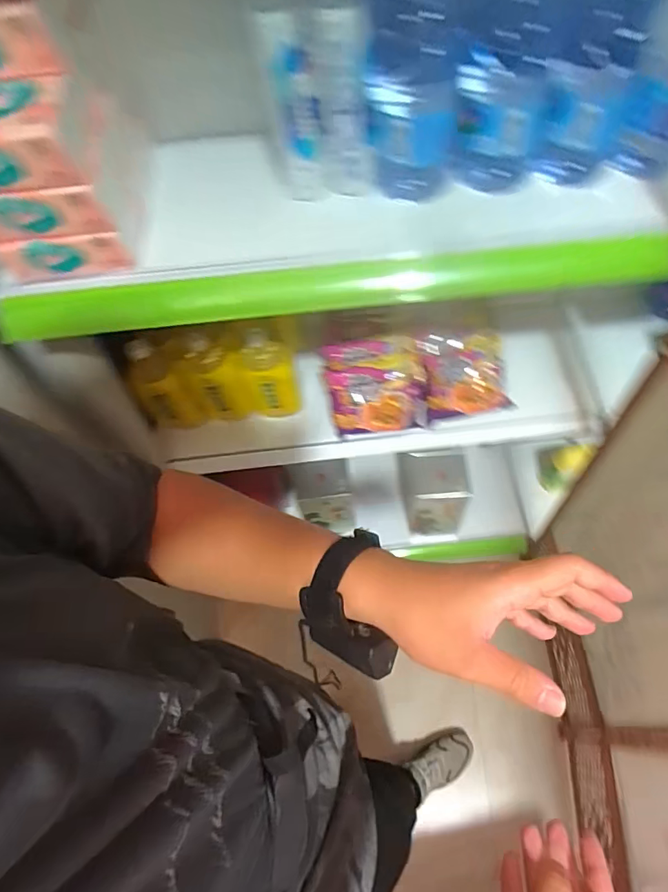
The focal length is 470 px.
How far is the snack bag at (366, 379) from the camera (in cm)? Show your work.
Opposite edges: (324, 384), (425, 384)
Physical span ≈ 19.7 cm
Apparent span = 425 - 324 = 101 px
Depth = focal length × physical span / apparent span = 470 × 19.7 / 101 = 91.7 cm
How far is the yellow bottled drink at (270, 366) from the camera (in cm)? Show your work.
Opposite edges: (261, 325), (277, 419)
Physical span ≈ 17.6 cm
Apparent span = √((277 - 261)² + (419 - 325)²) = 95 px
Depth = focal length × physical span / apparent span = 470 × 17.6 / 95 = 87.1 cm
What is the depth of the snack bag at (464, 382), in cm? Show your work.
Opposite edges: (458, 333), (470, 417)
Physical span ≈ 16.8 cm
Apparent span = √((470 - 458)² + (417 - 333)²) = 85 px
Depth = focal length × physical span / apparent span = 470 × 16.8 / 85 = 92.9 cm
